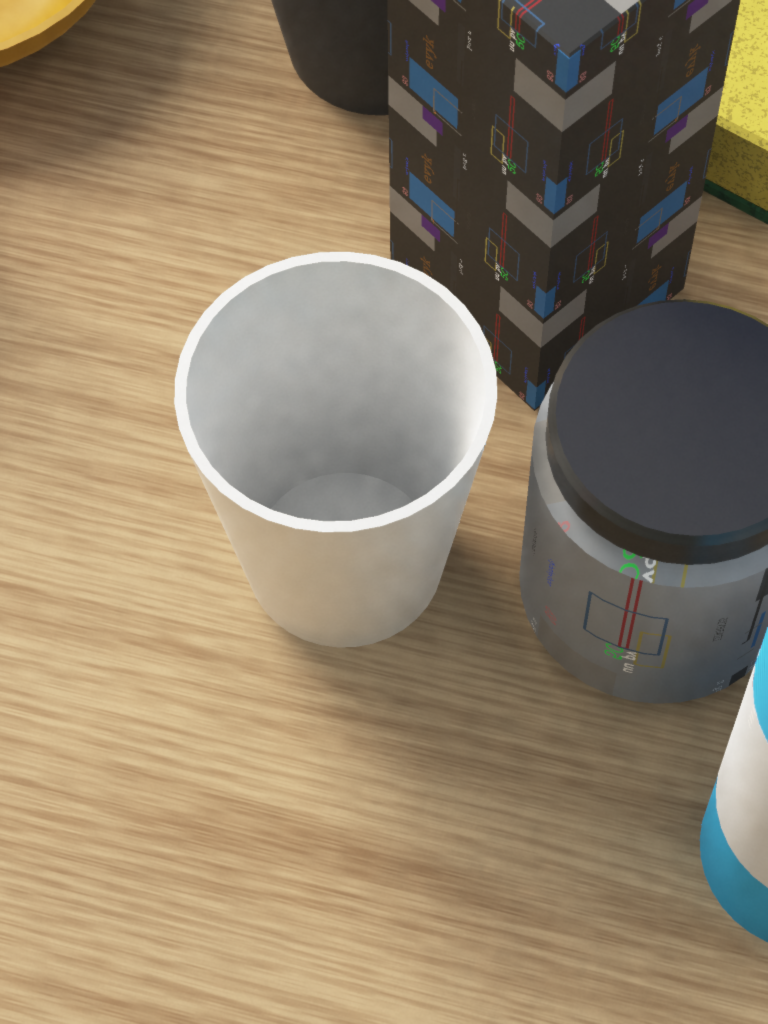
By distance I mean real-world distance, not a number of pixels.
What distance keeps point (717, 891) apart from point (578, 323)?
0.570 feet

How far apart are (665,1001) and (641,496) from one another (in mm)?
148

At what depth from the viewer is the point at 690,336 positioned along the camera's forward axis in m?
0.621

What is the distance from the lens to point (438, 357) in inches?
25.59

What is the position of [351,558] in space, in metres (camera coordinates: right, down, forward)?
(-0.009, 0.012, 0.619)

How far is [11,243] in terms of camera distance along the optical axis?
30.00 inches

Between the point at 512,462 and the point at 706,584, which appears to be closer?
the point at 706,584

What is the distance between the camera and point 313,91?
0.787 metres

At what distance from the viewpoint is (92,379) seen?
2.423 feet

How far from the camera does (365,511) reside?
712 mm

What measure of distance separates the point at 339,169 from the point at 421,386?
0.440ft

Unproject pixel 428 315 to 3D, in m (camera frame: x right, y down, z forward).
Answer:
(0.012, -0.054, 0.641)

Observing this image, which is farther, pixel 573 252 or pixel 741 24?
pixel 741 24

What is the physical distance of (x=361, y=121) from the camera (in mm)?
783

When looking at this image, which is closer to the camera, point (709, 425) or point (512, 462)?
point (709, 425)

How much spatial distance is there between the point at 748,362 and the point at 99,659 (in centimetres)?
21.4

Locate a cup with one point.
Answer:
(338, 436)

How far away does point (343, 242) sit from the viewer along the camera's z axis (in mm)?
761
